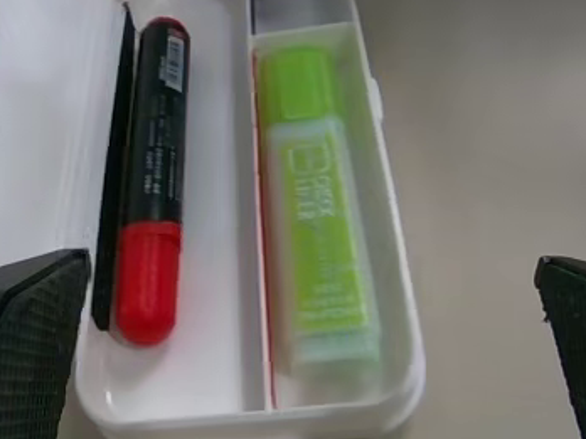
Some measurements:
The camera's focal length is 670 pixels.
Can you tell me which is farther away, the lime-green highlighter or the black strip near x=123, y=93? The black strip is the more distant one.
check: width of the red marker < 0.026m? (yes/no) Yes.
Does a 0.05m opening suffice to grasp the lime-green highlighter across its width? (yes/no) Yes.
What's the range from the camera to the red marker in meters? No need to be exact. It's about 0.17m away.
